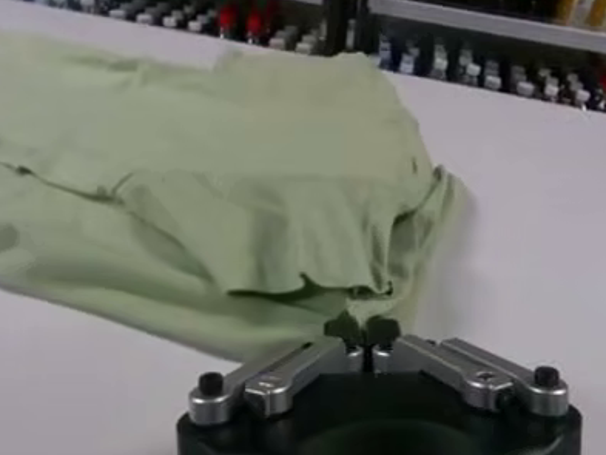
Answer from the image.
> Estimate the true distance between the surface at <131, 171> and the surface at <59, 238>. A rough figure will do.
Approximately 7 centimetres
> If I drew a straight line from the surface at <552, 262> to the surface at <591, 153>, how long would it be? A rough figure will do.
Approximately 18 centimetres
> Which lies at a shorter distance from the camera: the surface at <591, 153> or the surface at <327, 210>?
The surface at <327, 210>
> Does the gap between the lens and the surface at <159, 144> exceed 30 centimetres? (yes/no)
Yes
